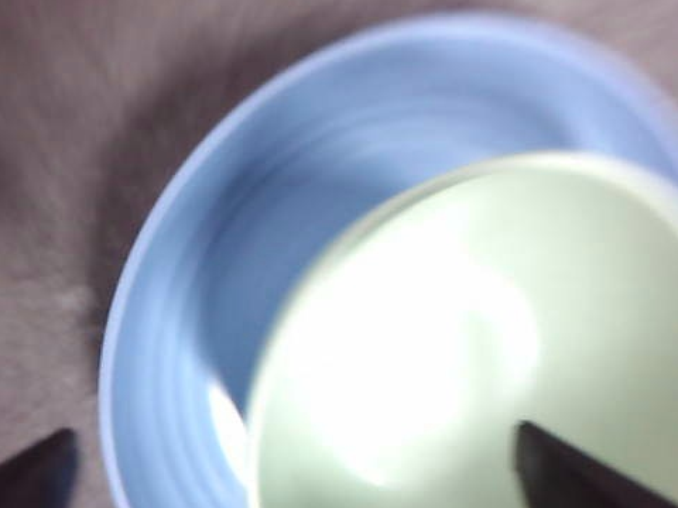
From the viewpoint of this photo, the blue plate located at column 408, row 100 is 7.0 inches away.
Aiming the tool tip at the blue plate located at column 408, row 100 without moving forward requires 1.2 inches to the right and 2.3 inches up.
